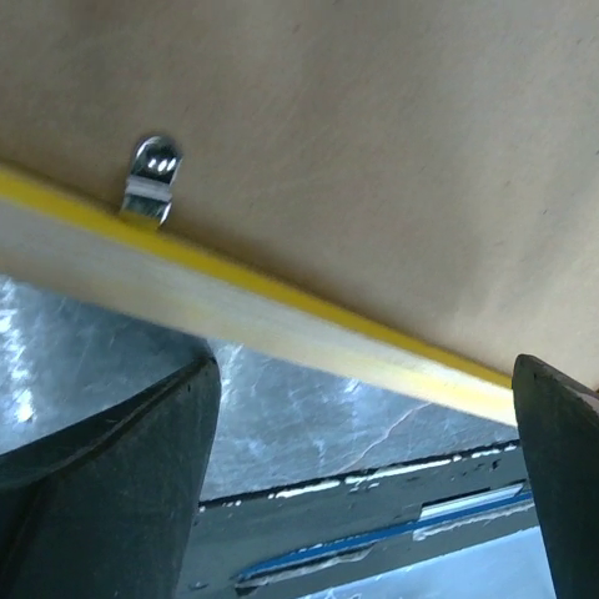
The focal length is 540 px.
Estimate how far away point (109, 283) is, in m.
0.112
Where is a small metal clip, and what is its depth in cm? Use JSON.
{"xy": [157, 156], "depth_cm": 10.3}
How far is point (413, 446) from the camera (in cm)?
22.7
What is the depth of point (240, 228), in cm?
12.2
